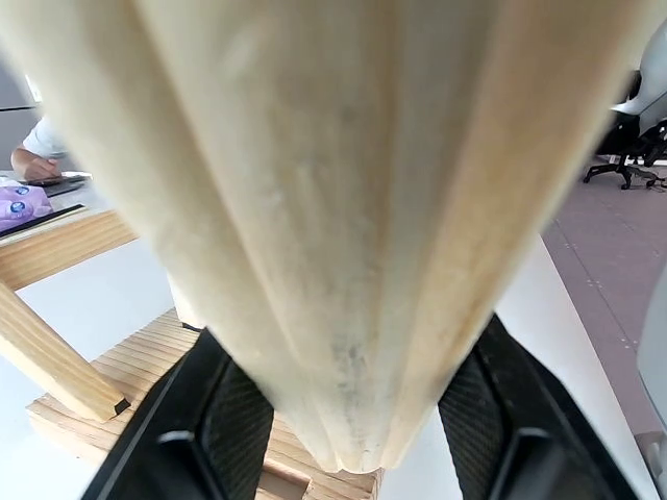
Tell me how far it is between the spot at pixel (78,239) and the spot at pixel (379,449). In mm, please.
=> Roughly 214 millimetres in a straight line.
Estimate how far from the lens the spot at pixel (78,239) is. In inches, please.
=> Looks like 7.7 inches.
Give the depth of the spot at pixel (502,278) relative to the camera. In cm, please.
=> I'd say 5.2 centimetres.
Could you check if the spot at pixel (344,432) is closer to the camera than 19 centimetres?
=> Yes.
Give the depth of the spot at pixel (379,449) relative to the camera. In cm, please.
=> I'd estimate 9.2 centimetres.
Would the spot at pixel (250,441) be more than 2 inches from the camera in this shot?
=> Yes.
